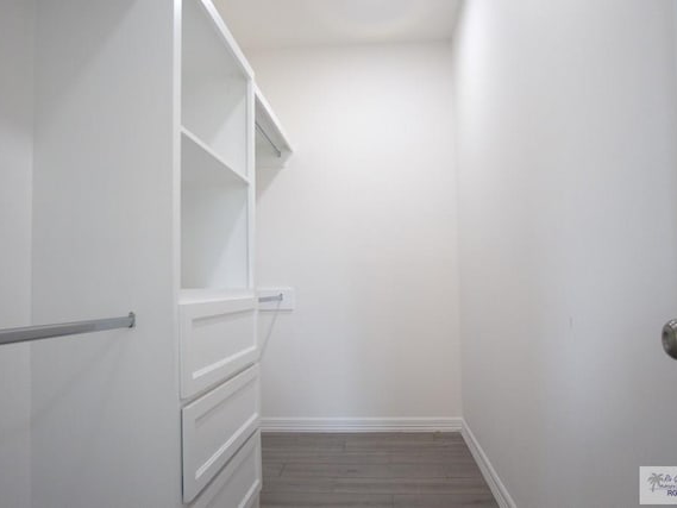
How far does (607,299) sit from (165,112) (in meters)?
1.16

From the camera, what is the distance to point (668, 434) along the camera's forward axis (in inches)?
28.0

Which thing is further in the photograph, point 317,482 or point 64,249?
point 317,482

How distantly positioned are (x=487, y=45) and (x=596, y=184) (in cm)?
115

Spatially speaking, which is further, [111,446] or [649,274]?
[111,446]

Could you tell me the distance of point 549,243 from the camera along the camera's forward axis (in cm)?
119

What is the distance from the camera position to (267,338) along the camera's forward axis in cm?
269

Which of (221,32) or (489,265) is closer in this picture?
(221,32)

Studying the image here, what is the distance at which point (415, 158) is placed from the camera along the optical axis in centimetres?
267

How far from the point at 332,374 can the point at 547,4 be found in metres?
2.16

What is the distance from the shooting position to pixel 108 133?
1.15 m

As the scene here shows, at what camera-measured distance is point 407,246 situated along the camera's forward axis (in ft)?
8.69

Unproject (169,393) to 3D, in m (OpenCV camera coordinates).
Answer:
(-0.43, 0.36, 1.09)

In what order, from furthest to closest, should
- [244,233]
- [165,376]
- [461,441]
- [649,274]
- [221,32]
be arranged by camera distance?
[461,441] → [244,233] → [221,32] → [165,376] → [649,274]

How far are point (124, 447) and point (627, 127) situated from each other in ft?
4.50

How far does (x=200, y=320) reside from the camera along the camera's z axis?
1.23 m

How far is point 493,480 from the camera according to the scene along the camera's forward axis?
1.80 m

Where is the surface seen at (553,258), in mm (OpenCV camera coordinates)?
(600, 13, 1158)

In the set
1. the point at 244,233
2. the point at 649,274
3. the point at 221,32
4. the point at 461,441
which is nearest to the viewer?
the point at 649,274

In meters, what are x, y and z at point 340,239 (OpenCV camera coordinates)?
(0.02, -0.09, 2.68)

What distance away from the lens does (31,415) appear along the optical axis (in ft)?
3.69

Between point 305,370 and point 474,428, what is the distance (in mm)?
1045

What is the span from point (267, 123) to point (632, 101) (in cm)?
180
